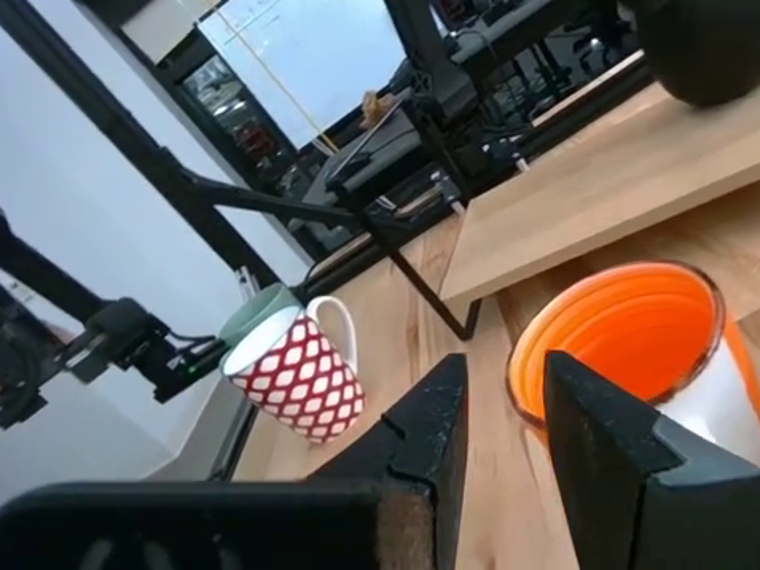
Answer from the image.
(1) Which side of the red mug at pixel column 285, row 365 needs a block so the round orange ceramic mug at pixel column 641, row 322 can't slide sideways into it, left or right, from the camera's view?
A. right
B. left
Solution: A
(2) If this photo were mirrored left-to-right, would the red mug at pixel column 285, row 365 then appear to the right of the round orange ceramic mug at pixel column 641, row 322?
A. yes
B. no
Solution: A
